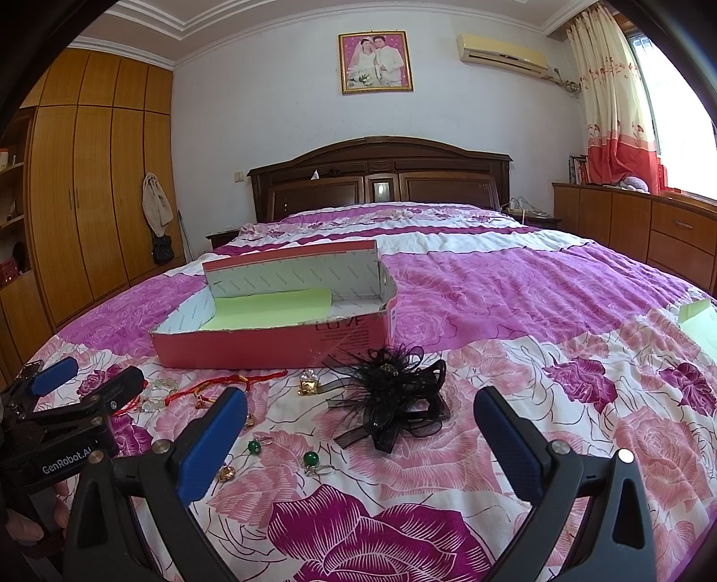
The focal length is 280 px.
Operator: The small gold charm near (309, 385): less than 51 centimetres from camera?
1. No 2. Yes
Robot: 2
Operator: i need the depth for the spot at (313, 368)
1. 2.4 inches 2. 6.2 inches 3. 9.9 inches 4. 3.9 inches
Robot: 3
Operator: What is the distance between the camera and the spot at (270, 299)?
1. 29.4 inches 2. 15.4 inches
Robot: 2
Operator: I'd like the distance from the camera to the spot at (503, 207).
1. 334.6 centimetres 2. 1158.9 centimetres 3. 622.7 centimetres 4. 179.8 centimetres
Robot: 4
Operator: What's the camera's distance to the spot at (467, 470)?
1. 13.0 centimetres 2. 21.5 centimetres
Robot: 1
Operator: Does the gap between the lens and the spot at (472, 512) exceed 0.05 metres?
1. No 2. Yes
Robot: 2
